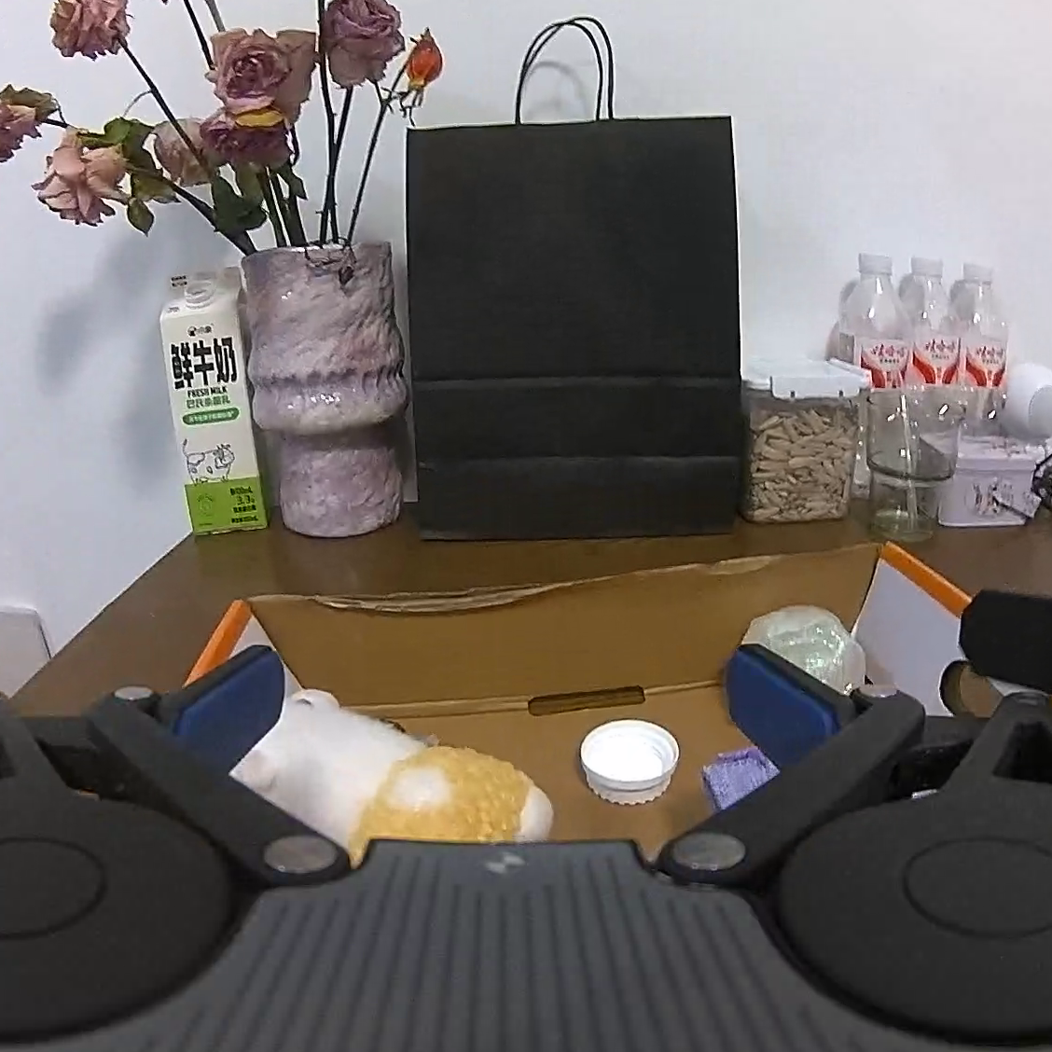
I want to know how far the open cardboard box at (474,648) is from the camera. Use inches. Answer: 13.0 in
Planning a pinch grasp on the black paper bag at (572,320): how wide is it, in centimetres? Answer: 25.3 cm
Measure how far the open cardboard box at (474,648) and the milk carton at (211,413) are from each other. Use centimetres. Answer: 36.9 cm
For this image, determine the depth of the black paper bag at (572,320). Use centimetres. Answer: 51.6 cm
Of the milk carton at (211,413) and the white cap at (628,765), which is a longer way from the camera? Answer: The milk carton
